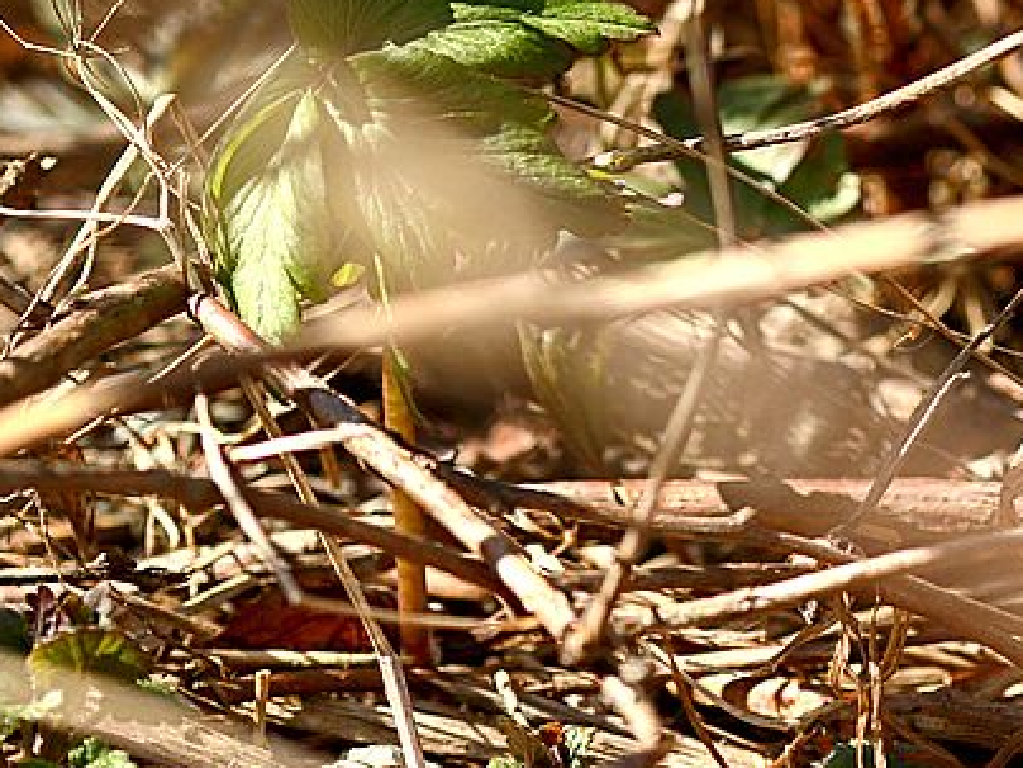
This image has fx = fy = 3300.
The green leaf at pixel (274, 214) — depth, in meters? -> 0.370 meters
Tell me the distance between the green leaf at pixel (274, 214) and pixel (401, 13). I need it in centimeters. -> 2.8 centimeters
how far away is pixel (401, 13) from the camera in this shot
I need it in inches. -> 14.9 inches
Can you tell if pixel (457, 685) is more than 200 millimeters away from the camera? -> Yes
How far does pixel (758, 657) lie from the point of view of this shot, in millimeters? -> 413 millimeters
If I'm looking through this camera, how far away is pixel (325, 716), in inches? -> 16.0 inches
